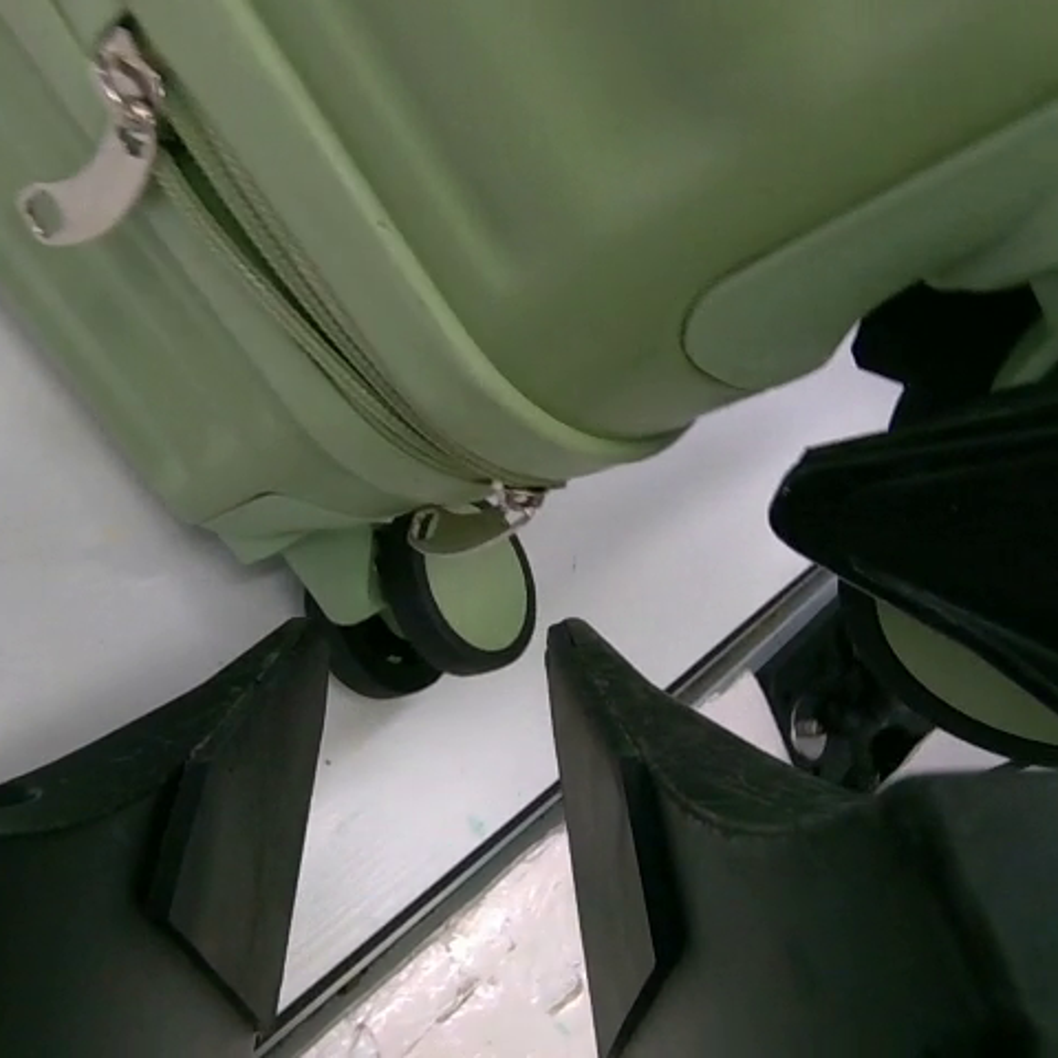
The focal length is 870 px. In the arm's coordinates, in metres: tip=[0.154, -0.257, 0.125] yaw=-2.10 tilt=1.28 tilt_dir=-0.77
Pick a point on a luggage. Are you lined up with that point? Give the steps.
Luggage: pixel (384, 270)
Going straight down, the gripper lands at: (179, 704)
Offset right in the picture: about -0.033 m (measured parallel to the ground, though from here the point appears right of the landing spot)
Offset up in the picture: about 0.041 m
Picture right, in the arm's axes = (cos(yaw), sin(yaw)) = (cos(-2.10), sin(-2.10)) = (-0.505, -0.863)
Picture up, in the arm's axes = (-sin(yaw), cos(yaw)) = (0.863, -0.505)
Move = offset right * picture right + offset up * picture up = -0.033 * (-0.505, -0.863) + 0.041 * (0.863, -0.505) = (0.052, 0.008) m
Target = tip + move = (0.154, -0.257) + (0.052, 0.008) = (0.206, -0.249) m
Length of the move = sqrt(0.052^2 + 0.008^2) = 0.053 m
Lined up (within 0.02 m)? 0.053 >= 0.02, so no
